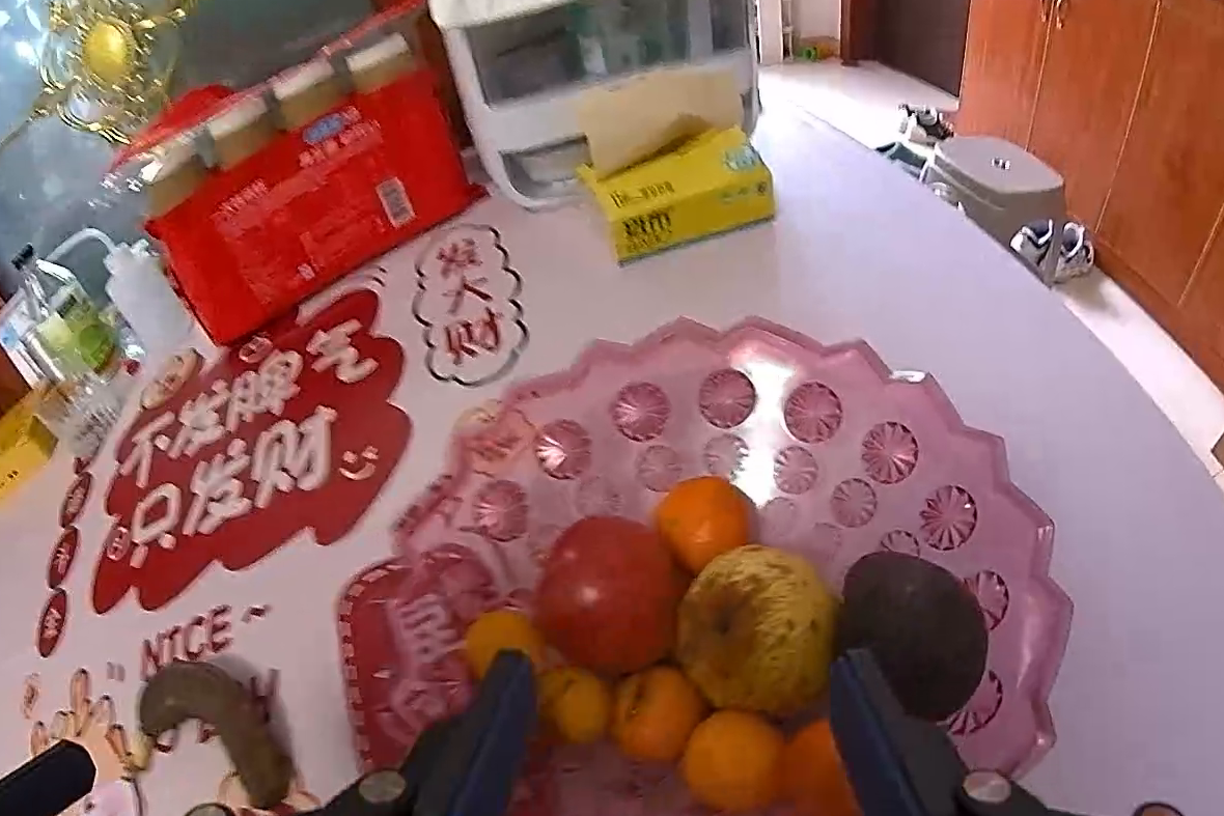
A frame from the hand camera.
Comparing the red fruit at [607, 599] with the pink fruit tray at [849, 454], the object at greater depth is the pink fruit tray.
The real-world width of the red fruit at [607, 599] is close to 5.5 cm.
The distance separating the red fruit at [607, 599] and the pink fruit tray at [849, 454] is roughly 13.8 cm.
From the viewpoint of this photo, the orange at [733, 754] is 21.2 cm away.
